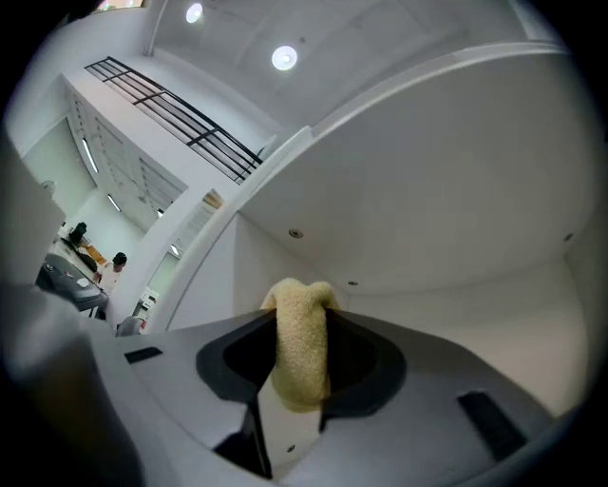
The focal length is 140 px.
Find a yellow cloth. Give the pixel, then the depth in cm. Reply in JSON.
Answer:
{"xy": [299, 351], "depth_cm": 7.2}

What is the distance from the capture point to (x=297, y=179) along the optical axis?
91mm

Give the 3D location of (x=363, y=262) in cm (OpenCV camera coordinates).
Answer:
(6.5, 2.5, 15.1)

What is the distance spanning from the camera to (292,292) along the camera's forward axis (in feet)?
0.28

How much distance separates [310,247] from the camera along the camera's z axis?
6.08 inches

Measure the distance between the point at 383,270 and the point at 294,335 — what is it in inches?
5.02

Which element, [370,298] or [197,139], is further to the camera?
[197,139]

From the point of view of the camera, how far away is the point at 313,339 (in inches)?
3.00

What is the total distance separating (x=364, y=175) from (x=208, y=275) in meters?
0.14

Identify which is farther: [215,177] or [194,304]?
[215,177]

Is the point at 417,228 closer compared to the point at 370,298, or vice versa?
the point at 417,228

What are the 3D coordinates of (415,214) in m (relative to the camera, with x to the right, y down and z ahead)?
(0.077, -0.018, 0.084)

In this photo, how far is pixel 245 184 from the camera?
152 millimetres

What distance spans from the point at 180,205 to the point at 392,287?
1825 mm

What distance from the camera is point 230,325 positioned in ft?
0.20

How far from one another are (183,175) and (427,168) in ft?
6.68

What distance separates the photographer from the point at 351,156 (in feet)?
0.23

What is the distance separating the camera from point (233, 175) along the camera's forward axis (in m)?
2.20
